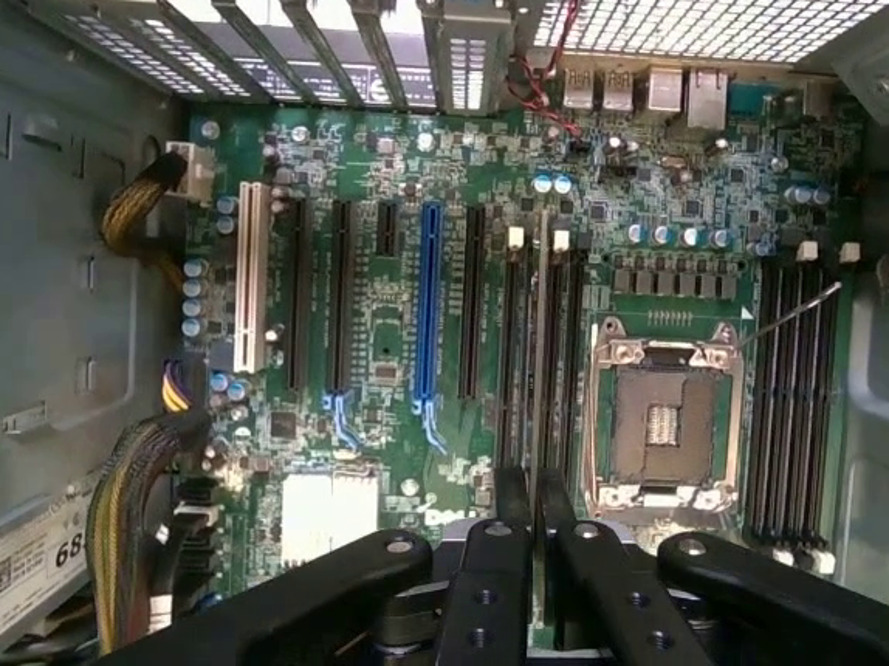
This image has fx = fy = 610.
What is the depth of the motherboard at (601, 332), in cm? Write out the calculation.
Actual span: about 32.0 cm
Edge pixels: (184, 351), (846, 322)
Span in pixels = sqrt((846 - 184)^2 + (351 - 322)^2) = 663 px
Depth = focal length * actual span / span in pixels = 610 * 32.0 / 663 = 29.4 cm
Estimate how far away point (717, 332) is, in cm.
29.6
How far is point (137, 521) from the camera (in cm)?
21.1
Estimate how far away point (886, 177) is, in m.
0.269
